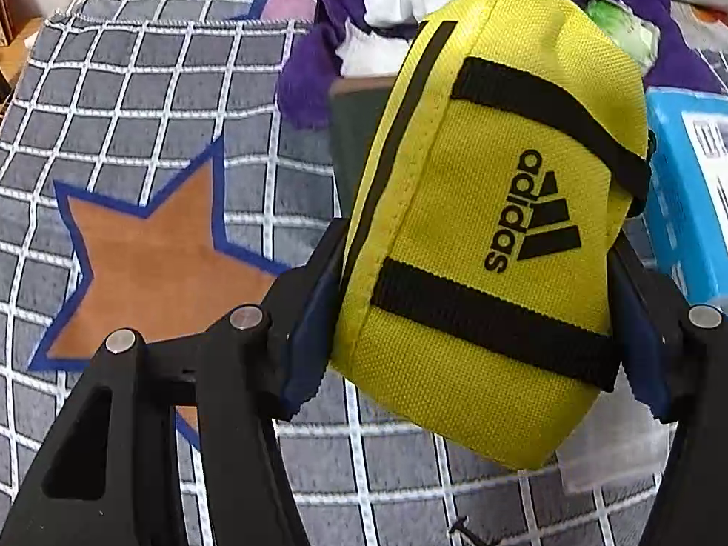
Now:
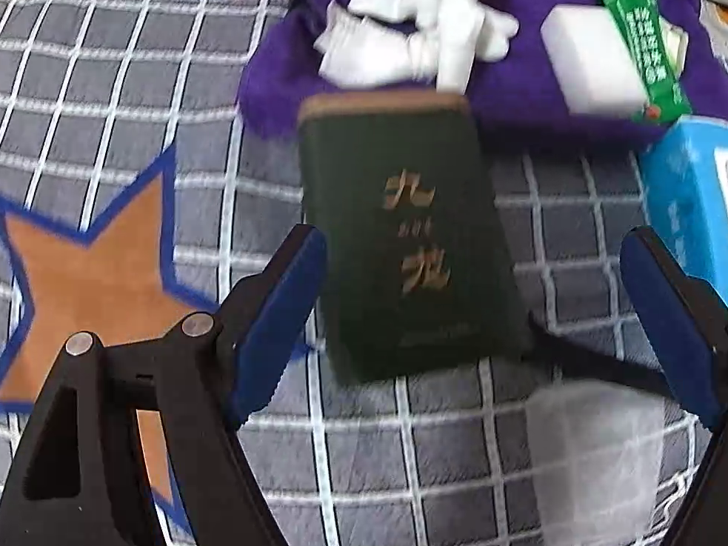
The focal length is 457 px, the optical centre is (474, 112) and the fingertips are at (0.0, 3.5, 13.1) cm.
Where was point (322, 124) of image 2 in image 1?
[348, 98]
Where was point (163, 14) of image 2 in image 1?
[205, 36]
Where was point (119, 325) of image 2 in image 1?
[174, 282]
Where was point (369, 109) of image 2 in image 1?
[387, 85]
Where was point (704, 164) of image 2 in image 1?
[673, 124]
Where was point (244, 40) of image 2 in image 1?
[277, 54]
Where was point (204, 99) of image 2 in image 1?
[246, 100]
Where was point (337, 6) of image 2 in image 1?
[352, 23]
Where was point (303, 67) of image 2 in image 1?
[328, 68]
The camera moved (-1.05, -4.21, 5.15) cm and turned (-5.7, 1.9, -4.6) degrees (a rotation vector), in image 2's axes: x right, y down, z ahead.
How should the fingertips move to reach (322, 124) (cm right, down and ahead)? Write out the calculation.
In image 1: (348, 98)
Lens distortion: small
Corrected for the turn = (348, 98) rotated by (5.7, -1.9, 4.6) degrees = (334, 41)
Parallax in y = 41 - 124 = -83 px
Pixels from centre = 41 - 112 = -71 px
Depth = (focal length * move down - pixels from centre * move ahead) / parallax = (457 * (-4.21) - (-71) * 5.15) / (-83) = (-1923.97 - (-365.65)) / (-83) = -1558.32 / (-83) = 18.8 cm
Right of the camera: about -6.5 cm
Down from the camera: about 0.5 cm
From the fingertips = (right, down, depth) - fingertips = (-6.5, 0.5, 18.8) - (0.0, 3.5, 13.1) = (-6.5, -3.0, 5.7) cm
Would closing now pinch that exact spot? no
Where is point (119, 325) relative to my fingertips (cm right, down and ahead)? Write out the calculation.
In image 1: (174, 282)
Lens distortion: too large to triangulate
Depth by eye: about 15.0 cm
Right of the camera: about -16.9 cm
Down from the camera: about 10.2 cm
From the fingertips = (right, down, depth) - fingertips = (-16.9, 10.2, 15.0) - (0.0, 3.5, 13.1) = (-16.9, 6.7, 1.9) cm
Would closing now pinch that exact spot? no
